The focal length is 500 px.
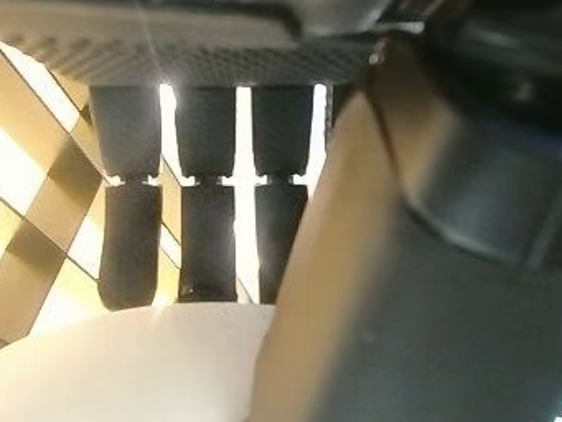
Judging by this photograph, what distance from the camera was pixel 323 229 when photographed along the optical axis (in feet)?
0.206

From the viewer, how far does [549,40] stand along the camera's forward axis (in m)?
0.054

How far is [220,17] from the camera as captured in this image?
0.060 m

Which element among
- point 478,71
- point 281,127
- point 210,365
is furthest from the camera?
point 281,127

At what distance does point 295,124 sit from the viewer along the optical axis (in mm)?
129

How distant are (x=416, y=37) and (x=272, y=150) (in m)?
0.079

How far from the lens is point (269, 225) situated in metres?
0.140

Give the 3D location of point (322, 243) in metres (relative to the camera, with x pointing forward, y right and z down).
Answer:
(0.063, 0.005, 0.004)

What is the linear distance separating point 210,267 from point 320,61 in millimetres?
83

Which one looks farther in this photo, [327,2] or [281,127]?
[281,127]

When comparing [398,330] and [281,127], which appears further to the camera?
[281,127]

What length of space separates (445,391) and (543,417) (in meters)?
0.013

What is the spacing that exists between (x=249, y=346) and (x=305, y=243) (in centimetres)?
2.6

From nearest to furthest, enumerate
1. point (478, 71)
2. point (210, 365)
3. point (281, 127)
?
1. point (478, 71)
2. point (210, 365)
3. point (281, 127)

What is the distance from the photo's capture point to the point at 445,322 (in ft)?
0.185

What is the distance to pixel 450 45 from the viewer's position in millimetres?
56

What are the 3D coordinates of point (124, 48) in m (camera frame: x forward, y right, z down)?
(0.071, -0.022, -0.023)

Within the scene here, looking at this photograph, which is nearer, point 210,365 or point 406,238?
point 406,238

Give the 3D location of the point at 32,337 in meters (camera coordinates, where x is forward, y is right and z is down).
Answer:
(0.105, -0.053, 0.027)

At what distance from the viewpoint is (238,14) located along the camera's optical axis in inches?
2.32

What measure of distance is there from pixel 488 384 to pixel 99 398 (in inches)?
2.67

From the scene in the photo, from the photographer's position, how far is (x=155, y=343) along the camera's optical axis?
0.088m

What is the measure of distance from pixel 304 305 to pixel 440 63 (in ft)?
0.109
